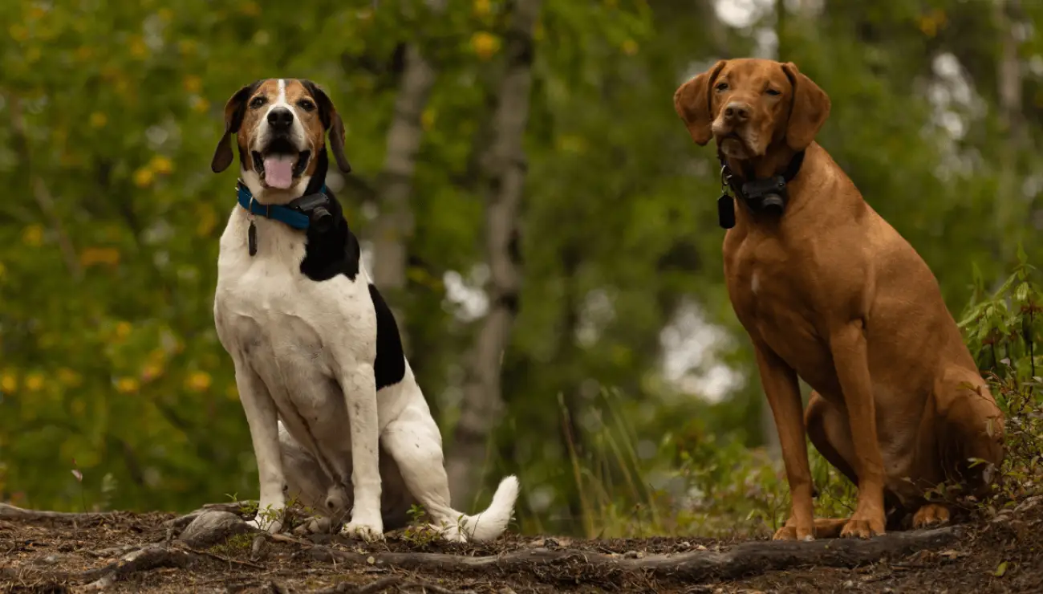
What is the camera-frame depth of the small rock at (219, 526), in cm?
509.4
